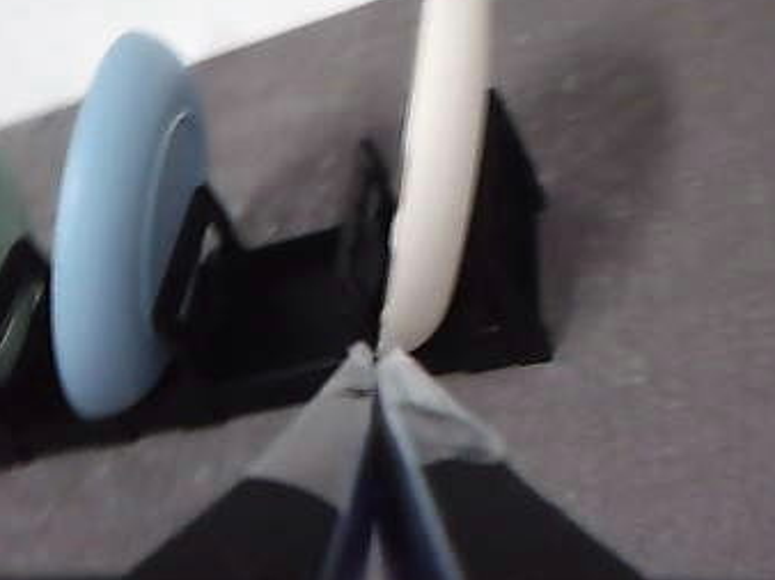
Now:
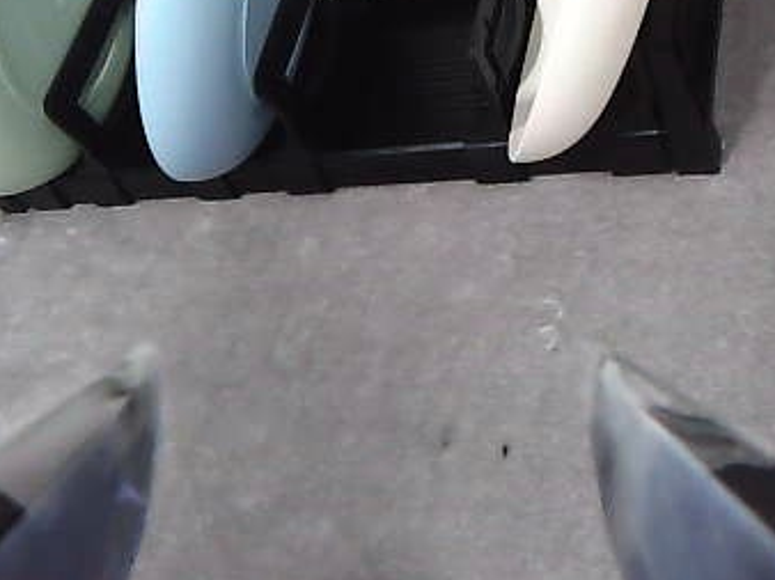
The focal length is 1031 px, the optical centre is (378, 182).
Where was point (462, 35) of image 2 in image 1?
[330, 276]
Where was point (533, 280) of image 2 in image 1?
hidden
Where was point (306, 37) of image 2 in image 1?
[195, 286]
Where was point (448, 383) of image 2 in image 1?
hidden
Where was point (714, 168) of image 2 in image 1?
[547, 356]
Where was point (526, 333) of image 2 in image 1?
hidden
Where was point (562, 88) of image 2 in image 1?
[413, 285]
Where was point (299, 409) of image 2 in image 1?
out of view
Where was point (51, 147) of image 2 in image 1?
out of view
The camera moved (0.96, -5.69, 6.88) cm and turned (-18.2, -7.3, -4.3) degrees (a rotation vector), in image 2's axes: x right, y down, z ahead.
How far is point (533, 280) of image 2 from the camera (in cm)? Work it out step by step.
Same point in image 1: hidden, so can't triangulate
Depth by eye ≈ 40.9 cm
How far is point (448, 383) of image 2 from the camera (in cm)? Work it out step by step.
Same point in image 1: hidden, so can't triangulate
Depth by eye ≈ 40.0 cm
